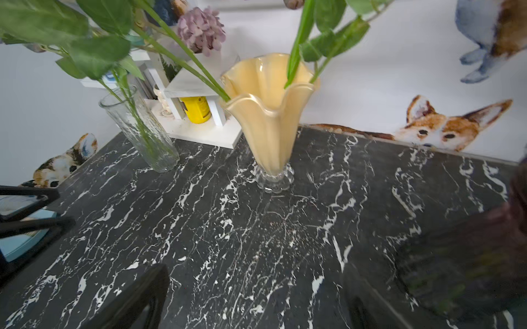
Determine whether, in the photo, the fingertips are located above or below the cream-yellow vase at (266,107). below
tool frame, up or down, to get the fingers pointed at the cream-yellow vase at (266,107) up
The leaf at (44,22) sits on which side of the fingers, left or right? left
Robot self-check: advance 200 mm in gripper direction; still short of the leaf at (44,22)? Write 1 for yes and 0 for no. 0
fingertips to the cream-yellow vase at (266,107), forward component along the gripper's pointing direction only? approximately 6.9 in
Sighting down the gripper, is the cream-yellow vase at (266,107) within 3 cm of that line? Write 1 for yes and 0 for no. 0
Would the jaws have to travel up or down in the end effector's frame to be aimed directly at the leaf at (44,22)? up
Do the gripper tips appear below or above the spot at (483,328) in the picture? above
